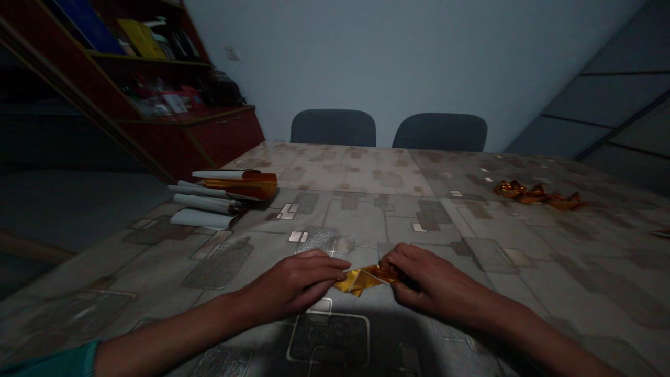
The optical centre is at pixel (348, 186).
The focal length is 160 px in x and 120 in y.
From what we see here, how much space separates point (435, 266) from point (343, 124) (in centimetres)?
70.3

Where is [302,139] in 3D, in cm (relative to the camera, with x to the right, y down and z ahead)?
(-20.5, -27.9, 74.2)

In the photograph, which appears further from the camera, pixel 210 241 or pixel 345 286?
pixel 210 241

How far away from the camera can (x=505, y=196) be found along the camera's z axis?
1.449 feet

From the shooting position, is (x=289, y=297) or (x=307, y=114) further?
(x=307, y=114)

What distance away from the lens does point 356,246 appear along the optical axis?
29.5cm

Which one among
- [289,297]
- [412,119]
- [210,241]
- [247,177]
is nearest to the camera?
[289,297]

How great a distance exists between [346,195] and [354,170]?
16.1cm

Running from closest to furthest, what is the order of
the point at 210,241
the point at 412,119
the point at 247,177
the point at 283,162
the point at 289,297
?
the point at 289,297 < the point at 210,241 < the point at 247,177 < the point at 283,162 < the point at 412,119

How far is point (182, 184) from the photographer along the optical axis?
324mm

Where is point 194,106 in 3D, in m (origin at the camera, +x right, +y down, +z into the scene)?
(-1.222, -0.844, 1.309)

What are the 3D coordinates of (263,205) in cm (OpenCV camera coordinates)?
(-19.4, 5.8, 38.0)

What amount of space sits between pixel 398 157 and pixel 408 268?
52.9cm

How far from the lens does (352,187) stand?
1.491ft

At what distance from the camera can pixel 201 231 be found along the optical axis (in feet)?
1.028

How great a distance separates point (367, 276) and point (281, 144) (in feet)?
2.352

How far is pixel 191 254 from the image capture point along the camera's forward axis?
27.2 centimetres

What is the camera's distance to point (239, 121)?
134.3 cm

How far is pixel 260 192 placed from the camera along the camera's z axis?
1.283ft

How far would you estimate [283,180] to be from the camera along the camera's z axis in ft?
1.559

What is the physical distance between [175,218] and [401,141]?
2.664ft

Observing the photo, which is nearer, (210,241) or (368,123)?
(210,241)

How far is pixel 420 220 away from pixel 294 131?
72.1 centimetres
